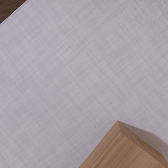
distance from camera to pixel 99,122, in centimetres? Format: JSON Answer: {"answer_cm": 18.4}
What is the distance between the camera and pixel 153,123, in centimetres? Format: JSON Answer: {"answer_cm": 18.2}
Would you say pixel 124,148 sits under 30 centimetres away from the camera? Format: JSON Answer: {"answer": true}
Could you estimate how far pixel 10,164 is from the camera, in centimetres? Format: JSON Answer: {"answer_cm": 19.0}
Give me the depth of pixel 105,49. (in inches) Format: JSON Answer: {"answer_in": 7.0}
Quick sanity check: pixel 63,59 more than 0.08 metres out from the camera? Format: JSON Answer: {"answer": true}
